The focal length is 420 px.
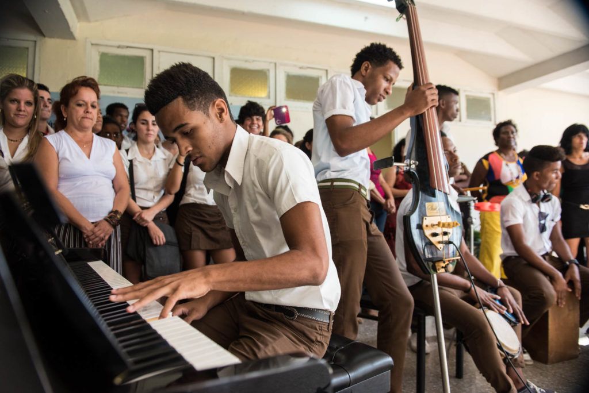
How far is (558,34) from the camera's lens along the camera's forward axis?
7031 millimetres

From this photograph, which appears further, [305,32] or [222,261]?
[305,32]

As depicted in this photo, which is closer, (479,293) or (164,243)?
(479,293)

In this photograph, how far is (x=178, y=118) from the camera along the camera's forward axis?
50.8 inches

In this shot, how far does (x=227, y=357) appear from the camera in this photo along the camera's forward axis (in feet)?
2.32

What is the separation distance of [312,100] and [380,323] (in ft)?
17.9

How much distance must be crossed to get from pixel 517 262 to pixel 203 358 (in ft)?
9.69

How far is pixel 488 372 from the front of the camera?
2023 mm

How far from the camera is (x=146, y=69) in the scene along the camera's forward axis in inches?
236

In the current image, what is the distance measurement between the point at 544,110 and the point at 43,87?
10.1m

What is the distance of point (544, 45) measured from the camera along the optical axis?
7695 mm

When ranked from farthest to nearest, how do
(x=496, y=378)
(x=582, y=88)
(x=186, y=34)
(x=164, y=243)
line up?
(x=582, y=88)
(x=186, y=34)
(x=164, y=243)
(x=496, y=378)

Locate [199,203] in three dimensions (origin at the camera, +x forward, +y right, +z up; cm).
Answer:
(301, -68, -5)

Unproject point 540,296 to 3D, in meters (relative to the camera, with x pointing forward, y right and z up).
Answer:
(2.80, 1.64, -0.66)

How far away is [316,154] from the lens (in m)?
2.21

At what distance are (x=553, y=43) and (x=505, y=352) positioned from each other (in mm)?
7433

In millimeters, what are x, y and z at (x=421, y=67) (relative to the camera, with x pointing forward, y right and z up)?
(2029, 611, 622)

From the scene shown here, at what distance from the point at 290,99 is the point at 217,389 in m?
6.61

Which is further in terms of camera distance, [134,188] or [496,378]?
[134,188]

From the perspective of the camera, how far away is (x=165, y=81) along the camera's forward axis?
1.30 metres

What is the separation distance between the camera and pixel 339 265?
193 centimetres

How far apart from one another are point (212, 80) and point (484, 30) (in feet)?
26.0

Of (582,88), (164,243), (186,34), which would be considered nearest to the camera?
(164,243)
